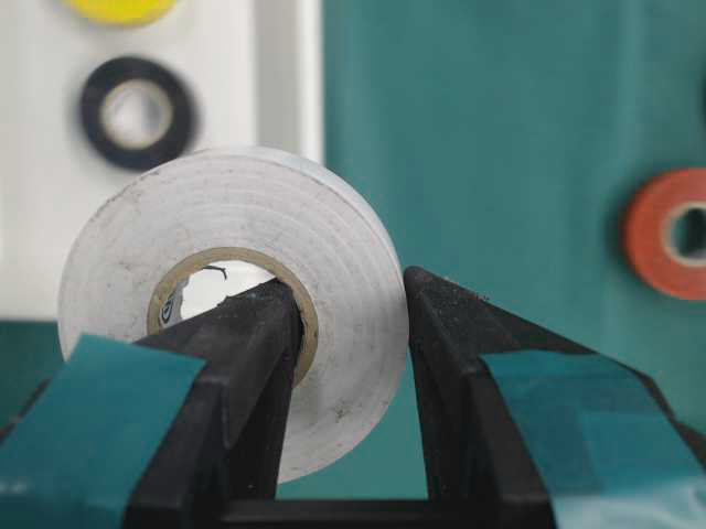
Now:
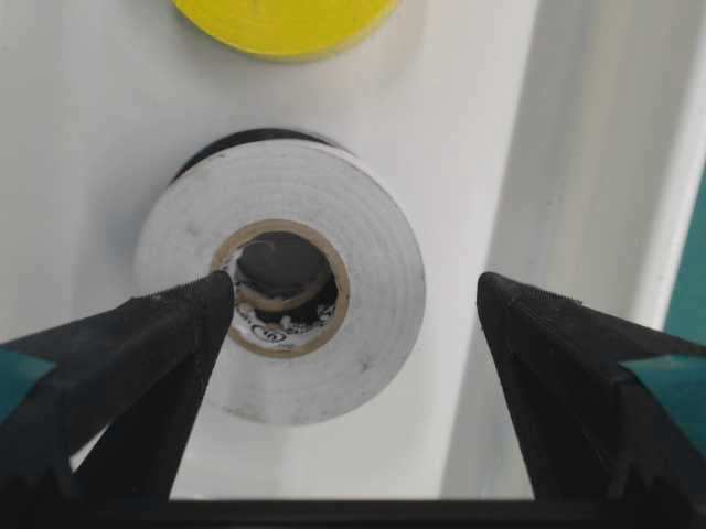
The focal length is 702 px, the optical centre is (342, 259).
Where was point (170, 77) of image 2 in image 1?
[80, 42]
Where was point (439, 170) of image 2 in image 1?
[223, 69]
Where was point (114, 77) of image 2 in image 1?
[51, 46]
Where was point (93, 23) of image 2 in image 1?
[37, 20]
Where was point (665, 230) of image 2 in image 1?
[310, 70]
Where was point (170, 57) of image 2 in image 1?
[78, 32]
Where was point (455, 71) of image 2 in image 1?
[221, 17]
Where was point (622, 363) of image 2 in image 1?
on the gripper
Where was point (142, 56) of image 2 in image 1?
[64, 33]
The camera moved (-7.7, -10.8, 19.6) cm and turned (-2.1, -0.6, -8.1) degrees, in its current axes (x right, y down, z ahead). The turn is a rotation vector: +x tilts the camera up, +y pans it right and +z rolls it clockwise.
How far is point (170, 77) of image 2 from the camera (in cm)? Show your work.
Same point in image 1: (80, 42)
Lens distortion: small
With the camera's turn undone = (80, 42) rotated by (2.1, 0.6, 8.1) degrees = (120, -20)
Parallax in y = -20 - 77 = -97 px
Pixels from centre = -20 - 259 = -279 px
Depth = (focal length · move down - pixels from centre · move ahead) / parallax = (702 · (-10.8) - (-279) · 19.6) / (-97) = (-7581.6 - (-5468.4)) / (-97) = -2113.2 / (-97) = 21.8 cm
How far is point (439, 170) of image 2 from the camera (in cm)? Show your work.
Same point in image 1: (223, 69)
Lens distortion: small
With the camera's turn undone = (223, 69) rotated by (2.1, 0.6, 8.1) degrees = (259, 27)
Parallax in x = 259 - 439 = -180 px
Pixels from centre = 259 - 342 = -83 px
Depth = (focal length · move right - pixels from centre · move ahead) / parallax = (702 · (-7.7) - (-83) · 19.6) / (-180) = (-5405.4 - (-1626.8)) / (-180) = -3778.6 / (-180) = 21.0 cm
